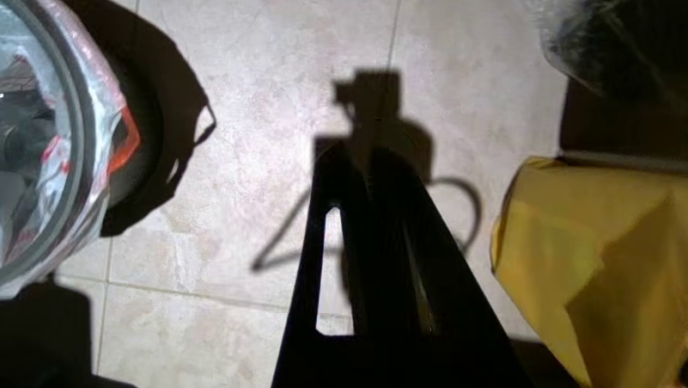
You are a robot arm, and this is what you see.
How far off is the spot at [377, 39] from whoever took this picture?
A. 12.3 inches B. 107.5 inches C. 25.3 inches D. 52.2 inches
C

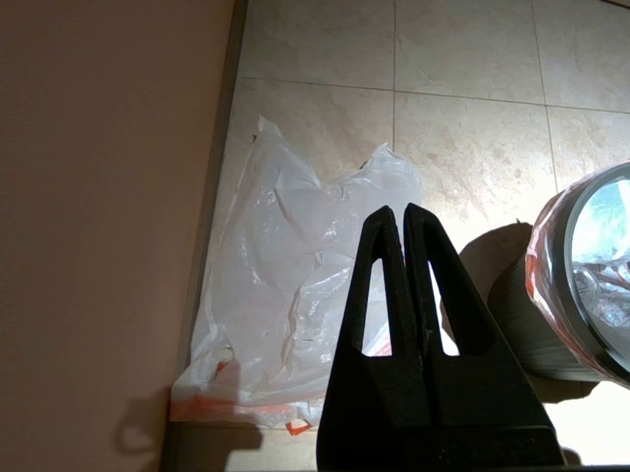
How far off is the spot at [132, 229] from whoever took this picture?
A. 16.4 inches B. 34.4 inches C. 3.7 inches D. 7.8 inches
A

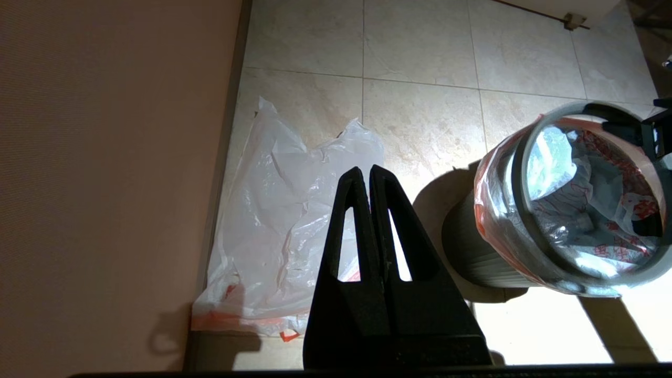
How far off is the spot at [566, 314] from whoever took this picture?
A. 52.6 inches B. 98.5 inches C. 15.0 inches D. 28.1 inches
D

